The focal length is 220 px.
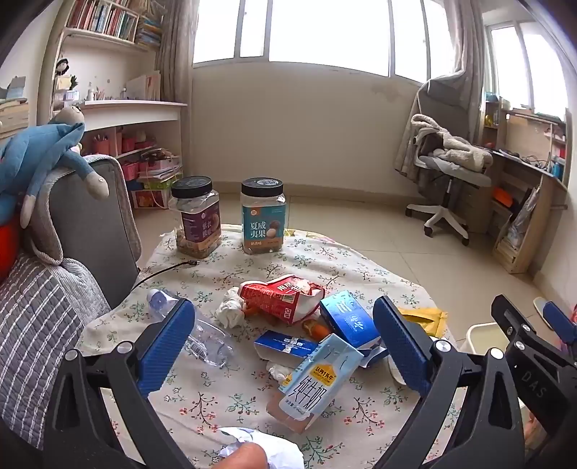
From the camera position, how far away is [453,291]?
0.771 m

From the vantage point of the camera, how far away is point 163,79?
1.145 metres

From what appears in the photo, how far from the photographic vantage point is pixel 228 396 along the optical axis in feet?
0.727

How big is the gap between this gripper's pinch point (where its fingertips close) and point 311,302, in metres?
0.216

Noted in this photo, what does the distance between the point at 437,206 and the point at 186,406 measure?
5.780 feet

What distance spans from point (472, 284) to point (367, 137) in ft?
4.070

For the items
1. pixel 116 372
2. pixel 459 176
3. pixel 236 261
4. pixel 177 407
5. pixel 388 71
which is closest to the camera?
pixel 116 372

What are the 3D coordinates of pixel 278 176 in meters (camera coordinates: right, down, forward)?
(-0.047, -0.475, 1.663)

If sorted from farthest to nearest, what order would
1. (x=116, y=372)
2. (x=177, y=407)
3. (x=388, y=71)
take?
(x=388, y=71) → (x=177, y=407) → (x=116, y=372)

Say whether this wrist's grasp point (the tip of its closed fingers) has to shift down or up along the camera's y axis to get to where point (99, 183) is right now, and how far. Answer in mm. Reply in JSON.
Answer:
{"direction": "up", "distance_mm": 120}

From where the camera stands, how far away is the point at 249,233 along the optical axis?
0.481 m

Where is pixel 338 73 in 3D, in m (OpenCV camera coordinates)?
(0.396, -1.201, 1.252)

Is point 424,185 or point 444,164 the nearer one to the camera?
point 444,164

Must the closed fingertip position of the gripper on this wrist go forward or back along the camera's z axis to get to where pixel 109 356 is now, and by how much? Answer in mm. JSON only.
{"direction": "back", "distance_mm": 75}

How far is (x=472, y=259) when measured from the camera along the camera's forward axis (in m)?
1.000

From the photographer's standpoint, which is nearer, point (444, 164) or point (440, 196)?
point (444, 164)

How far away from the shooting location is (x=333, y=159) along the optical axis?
1.574m

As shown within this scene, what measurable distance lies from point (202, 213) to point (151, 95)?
1.453 m

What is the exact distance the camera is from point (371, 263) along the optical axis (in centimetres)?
54.1

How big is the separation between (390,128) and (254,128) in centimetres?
103.8

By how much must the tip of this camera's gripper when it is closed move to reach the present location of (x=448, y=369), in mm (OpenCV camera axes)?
(54, 8, -82)

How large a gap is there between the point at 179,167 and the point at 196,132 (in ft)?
0.982

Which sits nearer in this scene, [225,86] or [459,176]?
[459,176]

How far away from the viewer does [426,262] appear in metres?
0.974

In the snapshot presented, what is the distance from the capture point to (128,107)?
2.437 ft

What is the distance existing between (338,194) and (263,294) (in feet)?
5.010

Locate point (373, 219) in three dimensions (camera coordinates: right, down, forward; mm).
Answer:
(603, -134, 1421)
